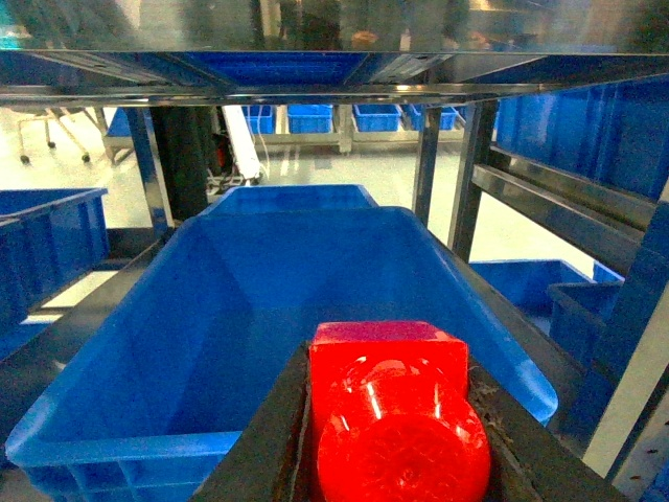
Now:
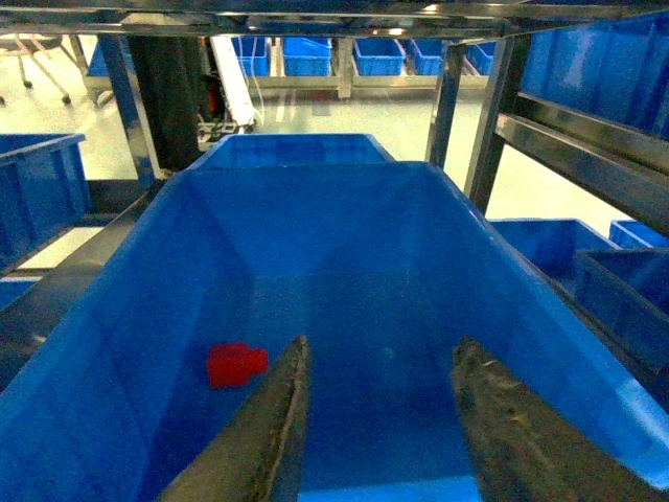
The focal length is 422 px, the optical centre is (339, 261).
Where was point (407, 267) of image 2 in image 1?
[389, 299]
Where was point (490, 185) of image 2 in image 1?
[472, 229]
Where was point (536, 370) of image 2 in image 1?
hidden
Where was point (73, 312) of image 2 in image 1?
[108, 321]
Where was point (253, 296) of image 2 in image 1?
[252, 325]
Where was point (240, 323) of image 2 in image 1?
[240, 347]
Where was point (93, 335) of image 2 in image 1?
[123, 339]
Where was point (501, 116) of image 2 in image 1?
[476, 167]
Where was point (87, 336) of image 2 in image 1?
[118, 339]
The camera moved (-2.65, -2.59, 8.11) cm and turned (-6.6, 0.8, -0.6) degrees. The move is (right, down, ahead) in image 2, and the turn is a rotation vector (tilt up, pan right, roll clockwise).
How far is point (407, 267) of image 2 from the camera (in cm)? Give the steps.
Same point in image 1: (389, 299)
Lens distortion: small
With the camera's turn undone = (389, 299) rotated by (6.6, -0.8, 0.6) degrees = (383, 251)
Disparity in x = 383 - 407 = -24 px
Pixels from centre = 383 - 339 = 44 px
Depth = (focal length · move right - pixels from centre · move ahead) / disparity = (422 · (-2.65) - 44 · 8.11) / (-24) = (-1118.3 - 356.84) / (-24) = -1475.14 / (-24) = 61.5 cm
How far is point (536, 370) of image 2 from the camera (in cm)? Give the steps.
Same point in image 1: hidden, so can't triangulate
Depth ≈ 28.7 cm
